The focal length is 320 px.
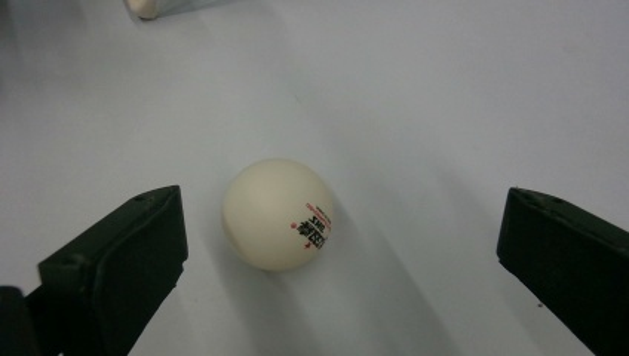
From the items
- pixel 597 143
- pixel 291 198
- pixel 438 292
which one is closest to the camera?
pixel 291 198

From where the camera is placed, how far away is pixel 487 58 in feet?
0.593

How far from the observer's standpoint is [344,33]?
186mm

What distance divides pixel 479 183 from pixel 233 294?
0.382ft

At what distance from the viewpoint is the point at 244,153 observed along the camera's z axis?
15.0cm

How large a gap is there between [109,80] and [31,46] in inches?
2.12

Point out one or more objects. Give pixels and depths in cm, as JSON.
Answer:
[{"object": "white ball", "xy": [278, 214], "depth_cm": 9.9}]

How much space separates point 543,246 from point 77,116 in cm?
19.4

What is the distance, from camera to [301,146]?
5.98 inches

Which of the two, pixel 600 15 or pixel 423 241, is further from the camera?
pixel 600 15

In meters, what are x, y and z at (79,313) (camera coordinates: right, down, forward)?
(-0.039, 0.023, 0.054)

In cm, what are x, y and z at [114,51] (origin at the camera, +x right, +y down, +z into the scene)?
(-11.0, -7.0, 17.6)

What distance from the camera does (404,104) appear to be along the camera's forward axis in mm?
164

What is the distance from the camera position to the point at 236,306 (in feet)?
0.396

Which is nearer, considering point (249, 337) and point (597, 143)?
point (249, 337)

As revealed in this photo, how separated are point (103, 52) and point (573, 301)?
0.224m

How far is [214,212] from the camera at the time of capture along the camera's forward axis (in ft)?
0.448

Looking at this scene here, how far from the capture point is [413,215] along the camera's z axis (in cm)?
13.8
